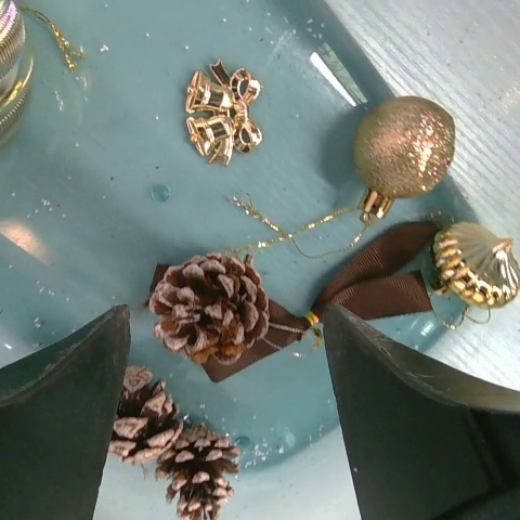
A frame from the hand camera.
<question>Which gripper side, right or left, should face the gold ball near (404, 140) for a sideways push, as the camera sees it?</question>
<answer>right</answer>
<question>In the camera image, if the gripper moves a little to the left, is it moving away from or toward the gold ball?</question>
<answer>away from</answer>
